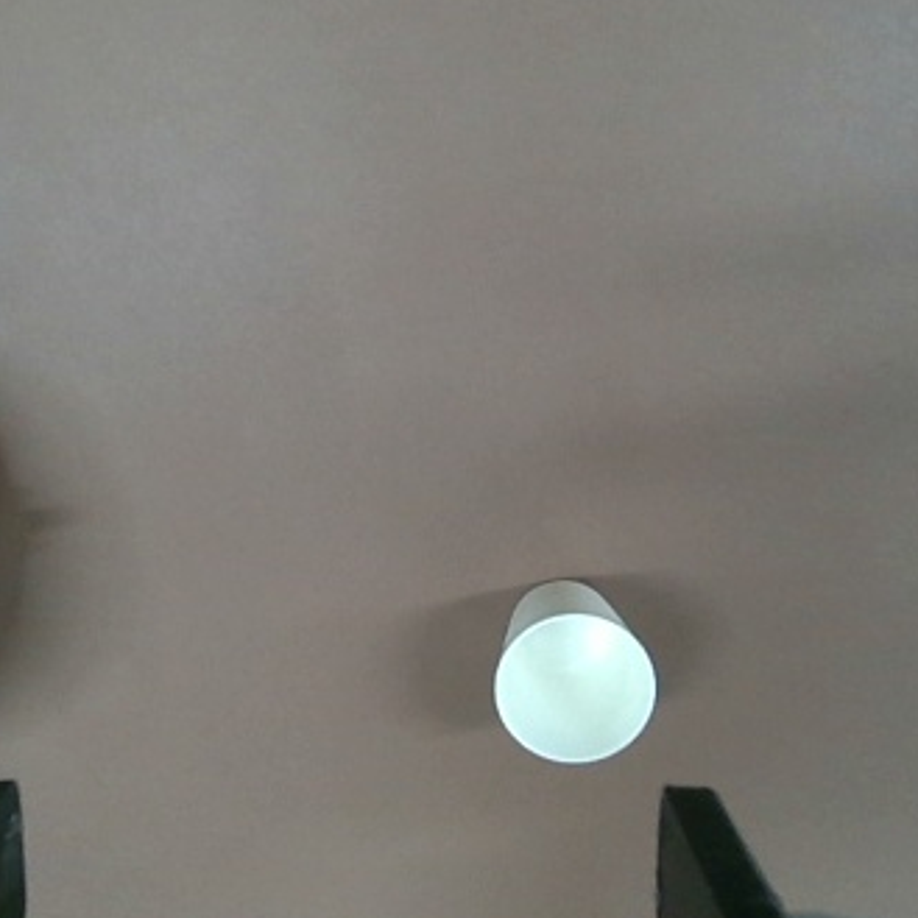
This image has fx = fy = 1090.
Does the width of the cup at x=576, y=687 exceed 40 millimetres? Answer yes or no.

Yes.

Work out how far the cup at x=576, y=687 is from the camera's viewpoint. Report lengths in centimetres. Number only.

52.8

